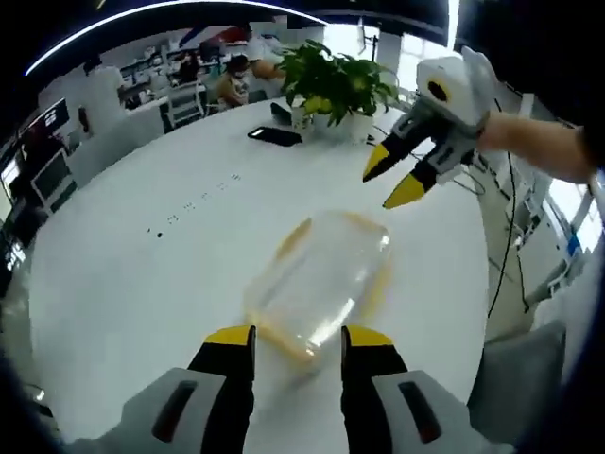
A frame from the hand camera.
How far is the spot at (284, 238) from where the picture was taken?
Estimated at 31.3 cm.
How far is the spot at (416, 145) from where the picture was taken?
Estimated at 19.2 cm.
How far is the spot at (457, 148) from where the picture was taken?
Estimated at 14.2 cm.
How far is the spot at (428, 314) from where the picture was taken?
Estimated at 23.6 cm.
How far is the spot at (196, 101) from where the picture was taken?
Estimated at 212.6 cm.
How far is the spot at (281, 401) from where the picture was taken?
Estimated at 16.0 cm.
